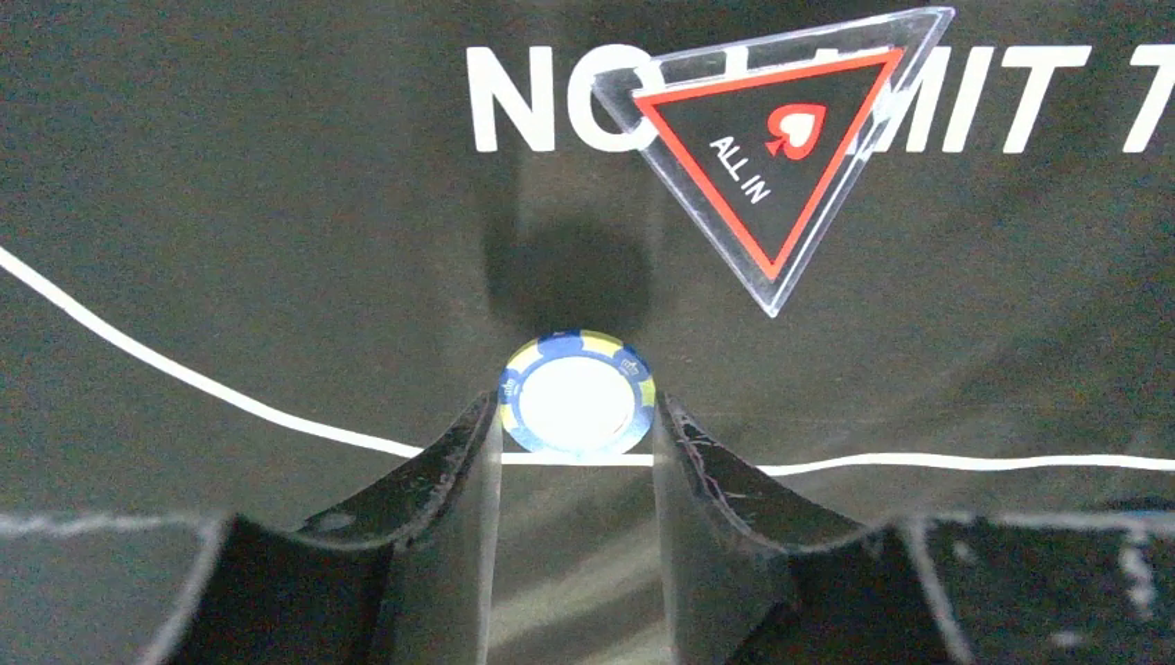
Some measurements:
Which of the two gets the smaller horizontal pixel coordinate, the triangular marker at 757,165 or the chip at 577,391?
the chip
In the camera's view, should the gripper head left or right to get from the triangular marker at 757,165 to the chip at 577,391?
left
